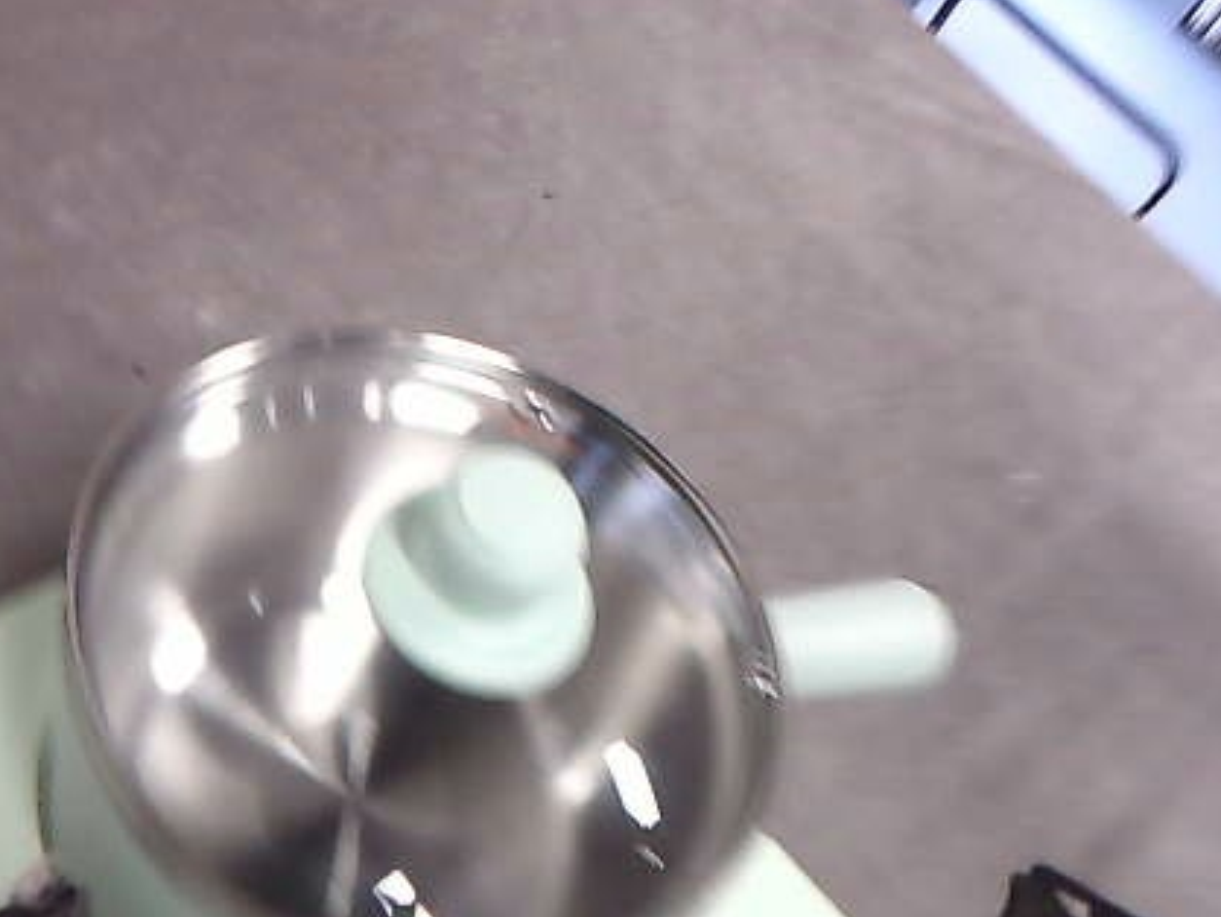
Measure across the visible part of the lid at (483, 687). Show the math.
Physical size ≈ 15.3 cm
Endpoints: (81, 509), (751, 807)
Apparent size = √((751 - 81)² + (807 - 509)²) = 733 px
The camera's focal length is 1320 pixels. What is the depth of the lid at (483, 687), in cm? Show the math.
Depth = focal length · physical size / apparent size = 1320 · 15.3 / 733 = 27.6 cm
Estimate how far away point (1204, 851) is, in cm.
53.4
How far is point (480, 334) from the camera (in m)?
0.544
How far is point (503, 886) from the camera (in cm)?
26.5
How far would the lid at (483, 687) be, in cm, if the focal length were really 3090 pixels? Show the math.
Depth = focal length · physical size / apparent size = 3090 · 15.3 / 733 = 64.5 cm
